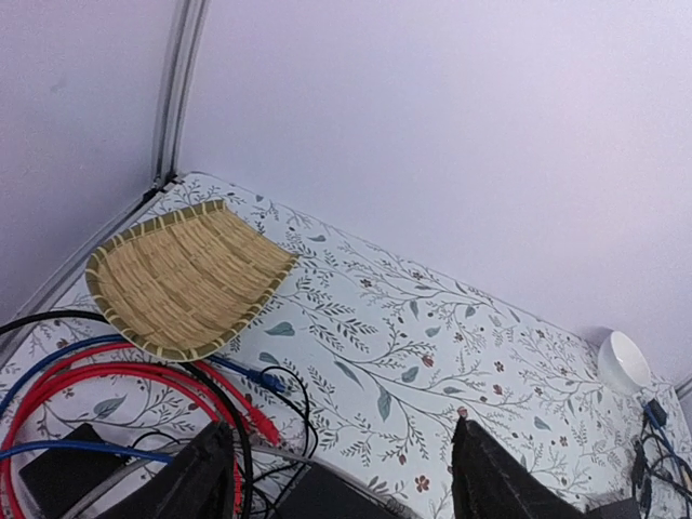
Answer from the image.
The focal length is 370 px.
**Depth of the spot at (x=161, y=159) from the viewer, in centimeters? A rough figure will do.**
50 centimeters

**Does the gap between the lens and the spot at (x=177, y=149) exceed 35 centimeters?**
yep

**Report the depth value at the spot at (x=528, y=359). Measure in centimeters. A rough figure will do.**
48 centimeters

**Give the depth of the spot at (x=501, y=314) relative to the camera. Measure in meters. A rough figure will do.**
0.54 meters

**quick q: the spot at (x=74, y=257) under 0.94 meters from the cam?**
yep

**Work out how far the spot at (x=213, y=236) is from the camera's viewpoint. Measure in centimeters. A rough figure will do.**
41 centimeters

